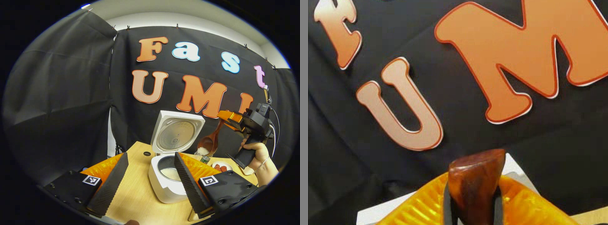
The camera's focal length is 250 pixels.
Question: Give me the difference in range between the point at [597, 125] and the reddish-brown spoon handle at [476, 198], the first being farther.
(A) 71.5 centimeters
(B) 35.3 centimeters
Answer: B

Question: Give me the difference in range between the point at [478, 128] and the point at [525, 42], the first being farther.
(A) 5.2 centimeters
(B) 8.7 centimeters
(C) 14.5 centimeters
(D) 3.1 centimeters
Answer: C

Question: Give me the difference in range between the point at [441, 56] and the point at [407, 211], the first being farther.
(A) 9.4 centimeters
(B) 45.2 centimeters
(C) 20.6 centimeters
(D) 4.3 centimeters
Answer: B

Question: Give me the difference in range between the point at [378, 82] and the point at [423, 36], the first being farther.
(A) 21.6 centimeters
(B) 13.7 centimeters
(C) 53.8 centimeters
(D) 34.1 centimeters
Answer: B

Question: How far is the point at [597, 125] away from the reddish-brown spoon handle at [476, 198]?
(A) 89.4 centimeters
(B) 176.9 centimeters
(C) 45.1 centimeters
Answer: C

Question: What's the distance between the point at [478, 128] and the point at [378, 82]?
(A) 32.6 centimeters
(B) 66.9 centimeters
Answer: A

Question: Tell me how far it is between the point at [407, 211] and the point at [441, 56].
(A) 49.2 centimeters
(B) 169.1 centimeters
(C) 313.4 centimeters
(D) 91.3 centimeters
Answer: A

